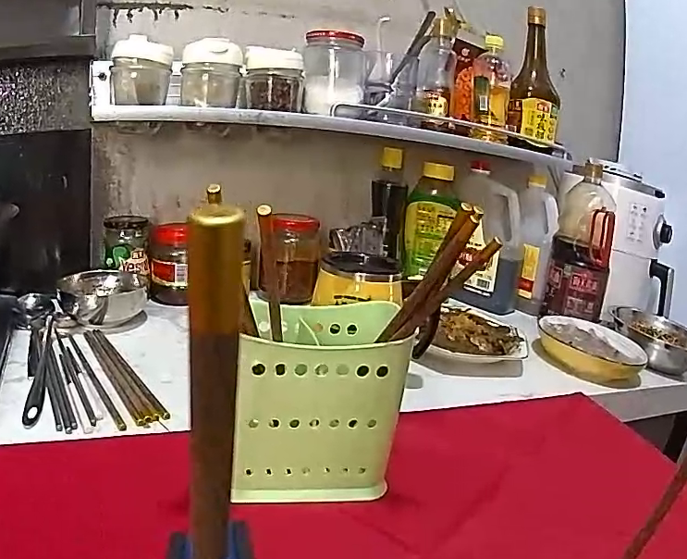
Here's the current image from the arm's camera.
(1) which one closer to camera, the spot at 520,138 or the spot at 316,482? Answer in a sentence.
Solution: The spot at 316,482 is closest.
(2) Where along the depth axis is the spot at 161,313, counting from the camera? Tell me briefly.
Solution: Approximately 0.772 metres.
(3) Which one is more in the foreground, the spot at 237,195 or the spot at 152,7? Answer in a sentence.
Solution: That would be the spot at 152,7.
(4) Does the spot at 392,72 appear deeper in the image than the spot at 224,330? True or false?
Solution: true
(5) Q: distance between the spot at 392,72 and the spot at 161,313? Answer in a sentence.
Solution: It's about 0.505 metres.
